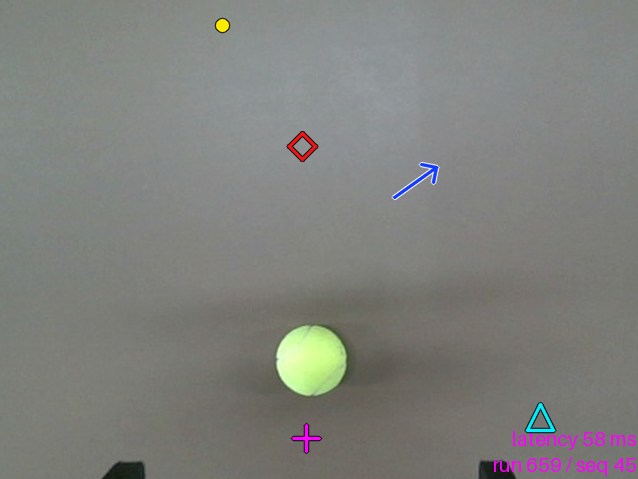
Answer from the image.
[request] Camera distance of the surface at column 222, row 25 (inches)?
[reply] around 20.3 inches
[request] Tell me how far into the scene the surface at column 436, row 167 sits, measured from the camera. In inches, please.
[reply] around 20.5 inches
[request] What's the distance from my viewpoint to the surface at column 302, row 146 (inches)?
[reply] around 20.7 inches
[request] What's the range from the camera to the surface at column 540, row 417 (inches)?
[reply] around 21.4 inches
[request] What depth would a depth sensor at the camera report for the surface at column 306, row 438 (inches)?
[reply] around 22.0 inches
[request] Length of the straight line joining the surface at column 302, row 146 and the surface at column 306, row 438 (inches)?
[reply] around 11.3 inches
